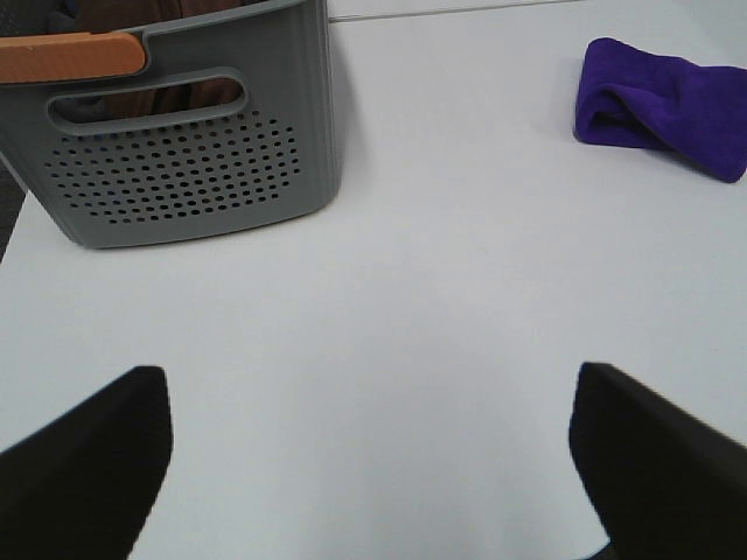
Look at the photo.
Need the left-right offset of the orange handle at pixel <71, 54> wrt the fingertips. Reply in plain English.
My estimate is 160 mm left.

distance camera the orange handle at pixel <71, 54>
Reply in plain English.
Looks like 318 mm.

